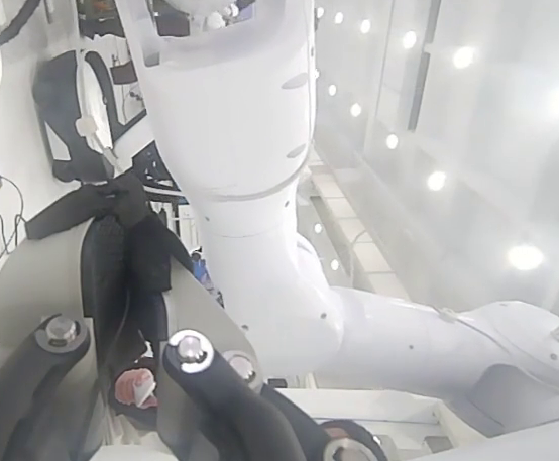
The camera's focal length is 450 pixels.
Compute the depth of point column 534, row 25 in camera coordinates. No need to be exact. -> About 499 centimeters
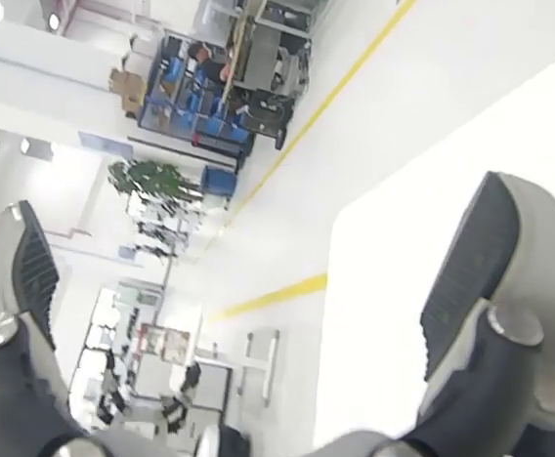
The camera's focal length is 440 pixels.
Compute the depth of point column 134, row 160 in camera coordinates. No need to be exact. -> About 588 centimeters
